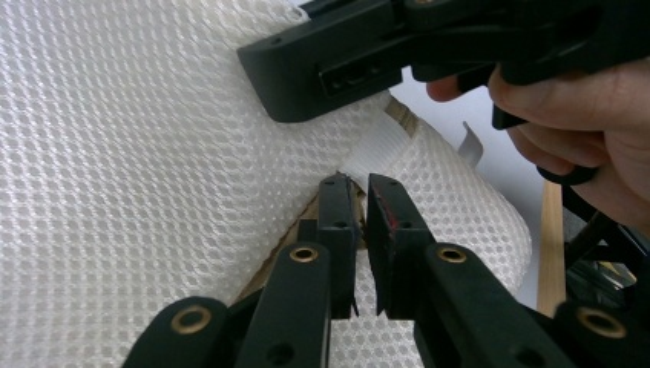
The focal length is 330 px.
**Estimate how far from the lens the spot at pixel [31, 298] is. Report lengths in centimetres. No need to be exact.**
10 centimetres

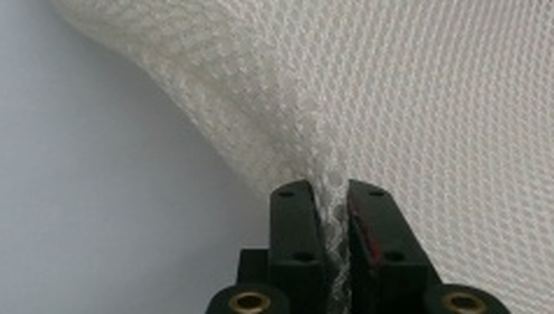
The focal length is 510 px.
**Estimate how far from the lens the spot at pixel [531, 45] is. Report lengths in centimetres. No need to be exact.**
19 centimetres

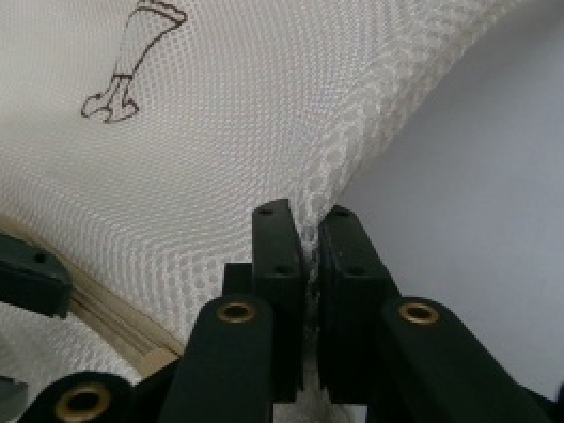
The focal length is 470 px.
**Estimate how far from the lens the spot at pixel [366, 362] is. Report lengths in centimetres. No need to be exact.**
8 centimetres

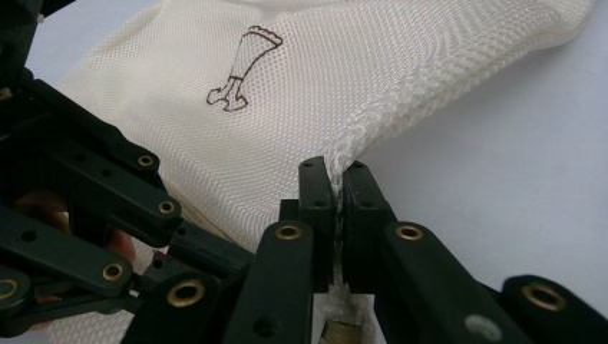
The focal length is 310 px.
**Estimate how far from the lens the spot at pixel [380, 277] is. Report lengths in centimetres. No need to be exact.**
7 centimetres

